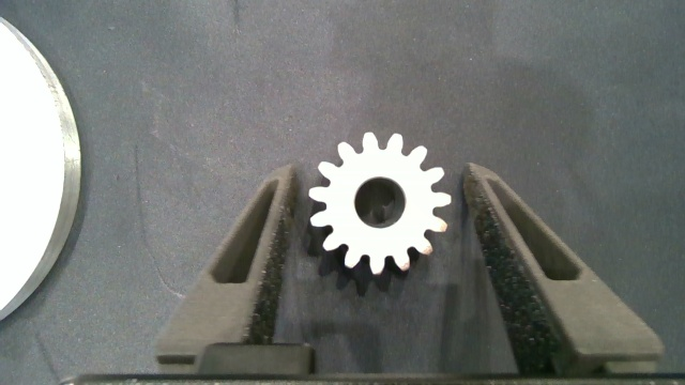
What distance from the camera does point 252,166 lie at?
0.130m

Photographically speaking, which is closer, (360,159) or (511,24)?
(360,159)

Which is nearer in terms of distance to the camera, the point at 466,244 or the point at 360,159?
the point at 360,159

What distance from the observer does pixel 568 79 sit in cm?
12.9

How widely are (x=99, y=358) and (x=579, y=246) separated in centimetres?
18.4

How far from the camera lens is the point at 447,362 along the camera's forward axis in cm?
12.8

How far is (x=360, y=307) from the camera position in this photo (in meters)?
0.129

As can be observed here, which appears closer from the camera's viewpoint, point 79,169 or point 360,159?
point 360,159

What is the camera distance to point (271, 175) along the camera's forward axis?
12.1 cm

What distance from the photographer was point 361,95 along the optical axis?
0.129 m

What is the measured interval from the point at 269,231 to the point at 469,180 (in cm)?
6.9

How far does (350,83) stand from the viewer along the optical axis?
0.129m

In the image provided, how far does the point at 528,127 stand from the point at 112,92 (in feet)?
0.514

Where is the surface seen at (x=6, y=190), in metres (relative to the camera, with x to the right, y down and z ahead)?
(-0.122, -0.001, 0.124)

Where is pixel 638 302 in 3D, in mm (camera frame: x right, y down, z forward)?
(107, 40, 127)

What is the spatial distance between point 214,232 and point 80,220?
5.1 cm

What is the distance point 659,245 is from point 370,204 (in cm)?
10.8

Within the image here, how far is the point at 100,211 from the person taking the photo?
5.12 inches

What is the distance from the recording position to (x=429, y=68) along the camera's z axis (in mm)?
129

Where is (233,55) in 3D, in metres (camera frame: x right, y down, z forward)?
(-0.043, -0.052, 0.130)

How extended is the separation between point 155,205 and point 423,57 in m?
0.115
